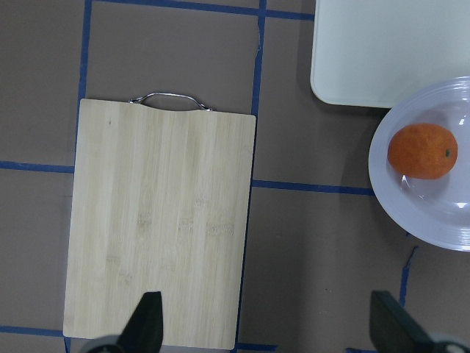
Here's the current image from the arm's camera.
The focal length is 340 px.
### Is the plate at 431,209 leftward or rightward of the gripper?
Right

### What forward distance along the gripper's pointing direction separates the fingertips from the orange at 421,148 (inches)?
10.4 inches

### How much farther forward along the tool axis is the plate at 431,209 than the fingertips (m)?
0.326 metres

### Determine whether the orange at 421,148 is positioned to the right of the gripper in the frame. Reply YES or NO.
YES

